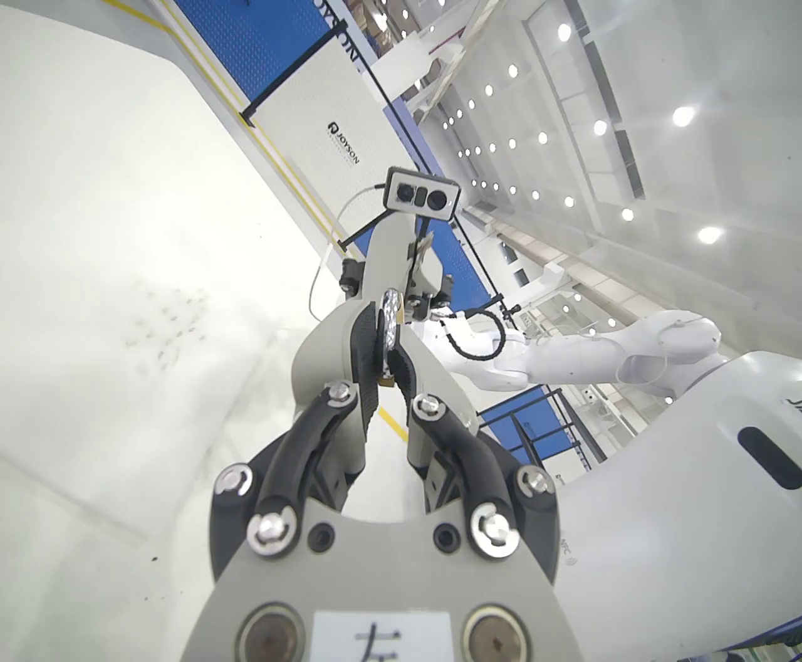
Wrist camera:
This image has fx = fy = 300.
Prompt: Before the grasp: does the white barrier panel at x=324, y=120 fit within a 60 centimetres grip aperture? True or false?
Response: False.

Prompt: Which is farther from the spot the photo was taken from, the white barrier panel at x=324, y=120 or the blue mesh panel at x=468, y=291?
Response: blue mesh panel

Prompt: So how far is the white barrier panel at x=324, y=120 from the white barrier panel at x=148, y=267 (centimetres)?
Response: 289.4

